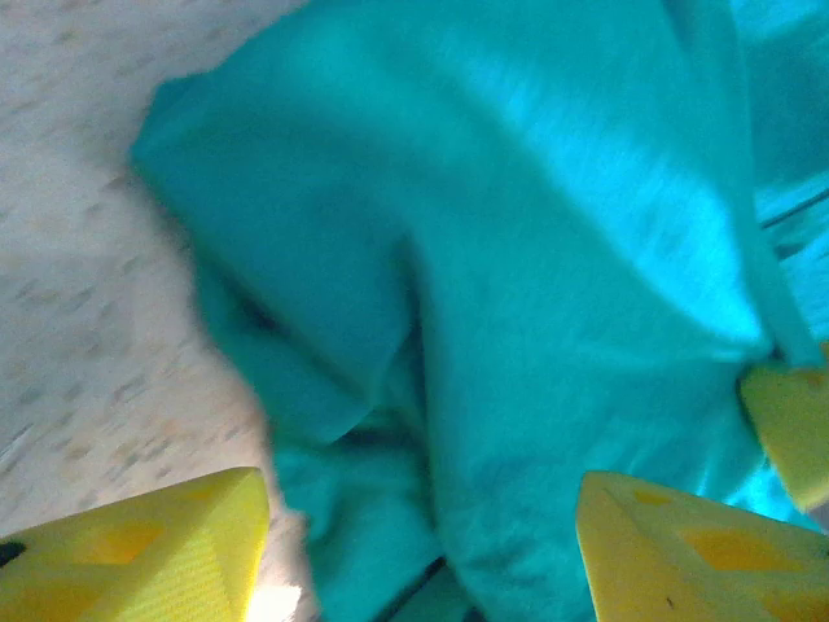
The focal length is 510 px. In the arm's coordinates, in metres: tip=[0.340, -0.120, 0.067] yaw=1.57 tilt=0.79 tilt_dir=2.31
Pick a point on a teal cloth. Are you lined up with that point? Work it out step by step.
Teal cloth: pixel (490, 279)
Where the gripper would land, going straight down: (312, 445)
Offset right in the image ≈ 0.033 m
Offset up in the image ≈ 0.043 m
Image right, in the arm's axes = (cos(yaw), sin(yaw)) = (cos(1.57), sin(1.57)) = (0.001, 1.000)
Image up, in the arm's axes = (-sin(yaw), cos(yaw)) = (-1.000, 0.001)
Move = offset right * image right + offset up * image up = 0.033 * (0.001, 1.000) + 0.043 * (-1.000, 0.001) = (-0.043, 0.033) m
Target = tip + move = (0.340, -0.120) + (-0.043, 0.033) = (0.297, -0.087) m
Distance to move = sqrt((-0.043)^2 + 0.033^2) = 0.054 m
Lined up (within 0.02 m)? 0.054 >= 0.02, so no
